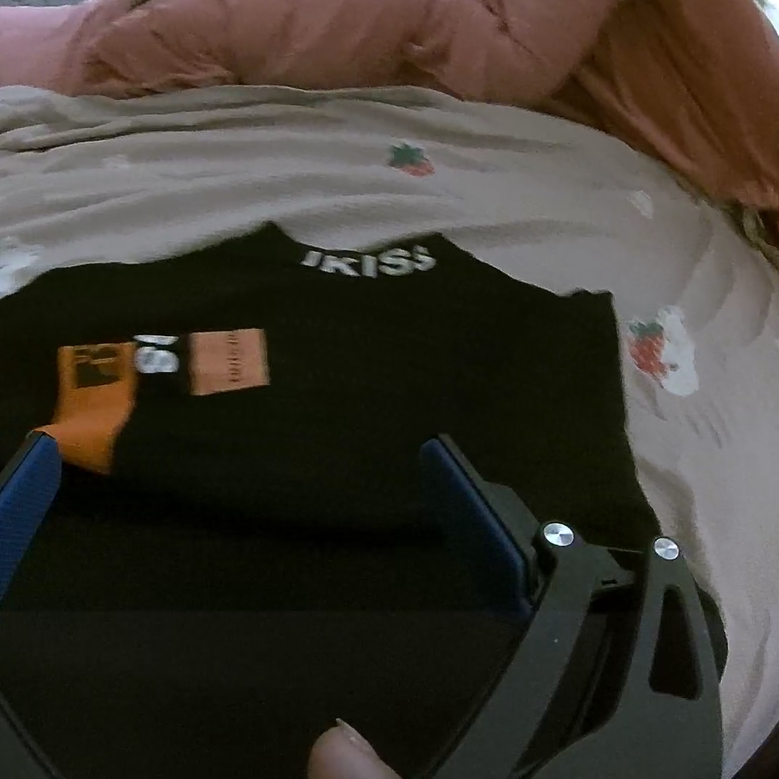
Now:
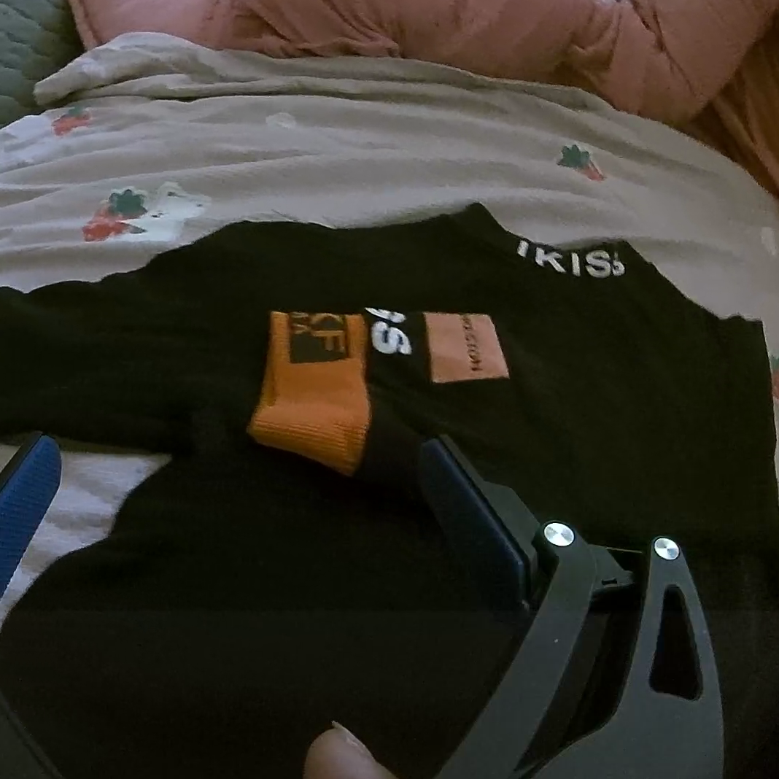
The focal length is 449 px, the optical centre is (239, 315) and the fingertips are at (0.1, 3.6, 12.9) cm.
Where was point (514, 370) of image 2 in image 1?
[276, 377]
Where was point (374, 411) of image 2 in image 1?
[130, 425]
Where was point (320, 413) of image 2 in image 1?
[84, 429]
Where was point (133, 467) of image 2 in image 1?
out of view
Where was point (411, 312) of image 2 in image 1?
[183, 334]
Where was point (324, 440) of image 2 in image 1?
[81, 451]
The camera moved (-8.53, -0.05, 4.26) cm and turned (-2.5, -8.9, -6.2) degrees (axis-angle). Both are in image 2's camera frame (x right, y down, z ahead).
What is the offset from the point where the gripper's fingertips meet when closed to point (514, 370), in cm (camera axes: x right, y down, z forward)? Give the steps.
Same point in image 1: (276, 377)
Lens distortion: too large to triangulate
Depth ≈ 19.7 cm
Right of the camera ≈ 14.1 cm
Down from the camera ≈ 2.8 cm
Offset = (right, down, depth) - fingertips = (14.1, 2.8, 19.7) - (0.1, 3.6, 12.9) = (14.0, -0.8, 6.8) cm
Between the fingers? no
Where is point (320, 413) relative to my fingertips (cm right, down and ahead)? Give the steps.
Same point in image 1: (84, 429)
Lens distortion: too large to triangulate
Depth ≈ 18.5 cm
Right of the camera ≈ 3.4 cm
Down from the camera ≈ 4.2 cm
Offset = (right, down, depth) - fingertips = (3.4, 4.2, 18.5) - (0.1, 3.6, 12.9) = (3.3, 0.6, 5.6) cm
Between the fingers? no
